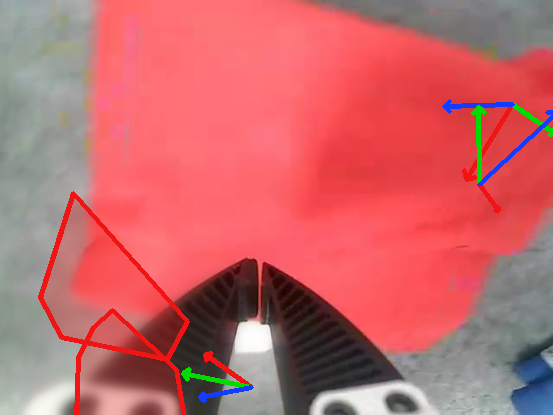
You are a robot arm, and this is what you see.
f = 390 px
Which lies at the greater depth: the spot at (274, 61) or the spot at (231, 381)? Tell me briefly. The spot at (231, 381), it's more distant.
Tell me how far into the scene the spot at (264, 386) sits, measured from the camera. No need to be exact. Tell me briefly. Roughly 247 millimetres.
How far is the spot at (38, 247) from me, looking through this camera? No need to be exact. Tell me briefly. Around 202 millimetres.
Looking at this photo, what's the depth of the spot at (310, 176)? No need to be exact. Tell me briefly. Depth: 174 millimetres.
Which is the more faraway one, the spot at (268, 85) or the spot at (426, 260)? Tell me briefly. The spot at (426, 260), I'd say.
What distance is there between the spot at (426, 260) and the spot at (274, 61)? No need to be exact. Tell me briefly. My estimate is 122 millimetres.
